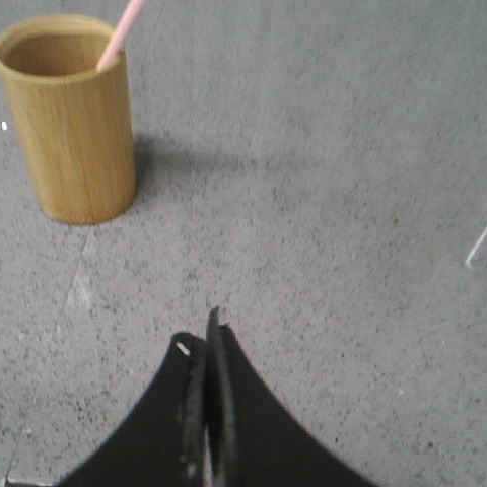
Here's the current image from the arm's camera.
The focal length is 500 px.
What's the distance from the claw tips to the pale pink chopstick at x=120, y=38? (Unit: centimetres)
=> 23.9
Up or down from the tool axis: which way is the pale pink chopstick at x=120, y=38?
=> up
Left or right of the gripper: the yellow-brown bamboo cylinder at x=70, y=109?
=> left
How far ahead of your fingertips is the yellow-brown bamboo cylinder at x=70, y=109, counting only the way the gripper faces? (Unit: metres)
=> 0.214
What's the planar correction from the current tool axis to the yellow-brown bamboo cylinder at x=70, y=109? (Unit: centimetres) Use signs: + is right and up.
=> (-8.0, 3.4)
